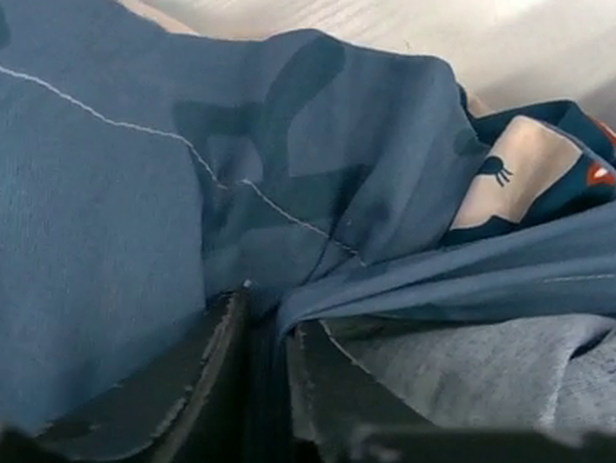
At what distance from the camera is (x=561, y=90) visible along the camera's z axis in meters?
0.256

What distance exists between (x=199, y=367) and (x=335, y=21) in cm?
17.8

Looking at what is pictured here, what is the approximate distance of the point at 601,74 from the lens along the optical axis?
25.5cm

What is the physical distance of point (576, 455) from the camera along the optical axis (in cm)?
3.3

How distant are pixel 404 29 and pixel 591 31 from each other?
71 millimetres

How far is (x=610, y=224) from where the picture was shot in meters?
0.161

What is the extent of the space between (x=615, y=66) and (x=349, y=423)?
227mm

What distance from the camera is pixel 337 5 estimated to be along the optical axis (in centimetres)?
24.3

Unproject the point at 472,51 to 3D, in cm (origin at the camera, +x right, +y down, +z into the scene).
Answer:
(6.1, -6.7, 25.0)

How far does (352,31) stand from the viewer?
24.6 centimetres

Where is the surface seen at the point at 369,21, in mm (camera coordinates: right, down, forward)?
(22, -77, 245)

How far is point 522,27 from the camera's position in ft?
0.816

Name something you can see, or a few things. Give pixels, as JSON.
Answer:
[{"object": "pillowcase", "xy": [4, 182]}]

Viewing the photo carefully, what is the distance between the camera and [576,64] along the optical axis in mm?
254
